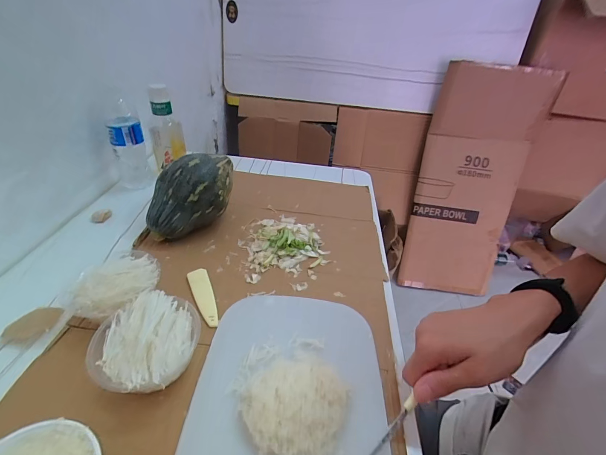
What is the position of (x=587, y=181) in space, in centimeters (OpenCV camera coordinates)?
(121.3, -19.8, 126.9)

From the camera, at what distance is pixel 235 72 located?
1.267 meters

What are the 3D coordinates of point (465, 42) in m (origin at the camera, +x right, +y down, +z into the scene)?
(0.569, -0.646, 1.041)

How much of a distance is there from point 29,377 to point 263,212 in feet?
1.362

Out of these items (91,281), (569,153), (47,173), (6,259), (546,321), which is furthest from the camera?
(569,153)

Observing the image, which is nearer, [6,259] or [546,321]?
[546,321]

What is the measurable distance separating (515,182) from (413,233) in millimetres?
461

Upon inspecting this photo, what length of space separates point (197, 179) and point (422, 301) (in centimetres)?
118.7

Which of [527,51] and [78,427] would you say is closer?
[78,427]

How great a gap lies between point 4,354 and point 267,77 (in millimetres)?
1212

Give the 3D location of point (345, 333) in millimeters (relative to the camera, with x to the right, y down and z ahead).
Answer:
(57, 144, 403)

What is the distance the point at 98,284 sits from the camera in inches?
14.21

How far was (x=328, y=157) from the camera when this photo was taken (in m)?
1.655

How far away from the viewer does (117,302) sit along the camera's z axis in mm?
361

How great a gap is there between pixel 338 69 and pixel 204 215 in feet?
3.098

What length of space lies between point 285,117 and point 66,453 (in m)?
1.193

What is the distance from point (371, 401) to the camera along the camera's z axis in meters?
0.340

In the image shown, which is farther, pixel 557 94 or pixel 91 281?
pixel 557 94

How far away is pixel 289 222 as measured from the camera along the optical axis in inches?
23.43

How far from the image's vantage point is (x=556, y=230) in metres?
0.398

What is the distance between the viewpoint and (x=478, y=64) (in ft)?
3.688

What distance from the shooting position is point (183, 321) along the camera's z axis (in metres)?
0.352

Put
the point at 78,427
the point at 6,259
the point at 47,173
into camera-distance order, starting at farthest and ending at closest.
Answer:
1. the point at 47,173
2. the point at 6,259
3. the point at 78,427
